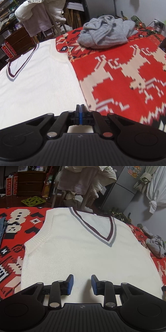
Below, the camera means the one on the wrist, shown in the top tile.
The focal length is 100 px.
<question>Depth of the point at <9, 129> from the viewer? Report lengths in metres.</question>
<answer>0.049 m</answer>
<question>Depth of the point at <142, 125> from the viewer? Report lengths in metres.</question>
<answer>0.060 m</answer>
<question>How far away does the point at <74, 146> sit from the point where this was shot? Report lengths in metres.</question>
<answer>0.046 m</answer>
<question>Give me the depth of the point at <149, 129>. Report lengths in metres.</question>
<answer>0.053 m</answer>
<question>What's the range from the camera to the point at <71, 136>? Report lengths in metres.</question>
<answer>0.055 m</answer>
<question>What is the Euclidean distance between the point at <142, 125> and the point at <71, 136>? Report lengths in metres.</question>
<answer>0.056 m</answer>
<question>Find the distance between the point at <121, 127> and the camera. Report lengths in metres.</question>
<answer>0.062 m</answer>
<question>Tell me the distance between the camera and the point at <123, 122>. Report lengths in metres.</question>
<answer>0.072 m</answer>
